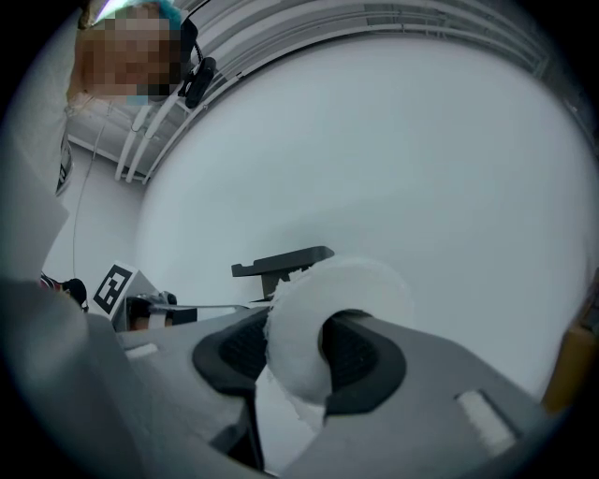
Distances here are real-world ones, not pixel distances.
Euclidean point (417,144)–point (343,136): 8 inches
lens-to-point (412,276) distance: 8 inches
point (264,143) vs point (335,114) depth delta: 3 inches
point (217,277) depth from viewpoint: 15 inches
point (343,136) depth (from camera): 13 inches
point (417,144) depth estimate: 10 inches
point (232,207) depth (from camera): 16 inches
